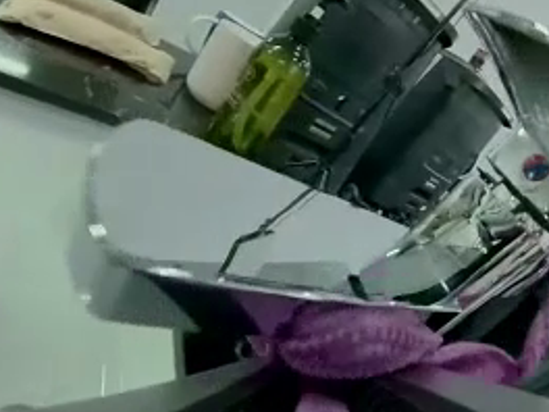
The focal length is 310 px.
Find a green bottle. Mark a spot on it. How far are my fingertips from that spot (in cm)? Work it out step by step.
Where the fingertips would meet: pixel (302, 349), depth: about 10.7 cm
Green bottle: pixel (273, 78), depth: about 27.2 cm
Forward = object depth - fingertip depth = 27.2 - 10.7 = 16.5 cm
Right of the fingertips: about -3.7 cm
Down from the fingertips: about -16.5 cm
Distance = sqrt(forward^2 + right^2 + down^2) = sqrt(16.5^2 + (-3.7)^2 + (-16.5)^2) = 23.6 cm
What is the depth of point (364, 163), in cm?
176.3
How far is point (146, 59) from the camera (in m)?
0.311
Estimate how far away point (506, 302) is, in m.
0.595
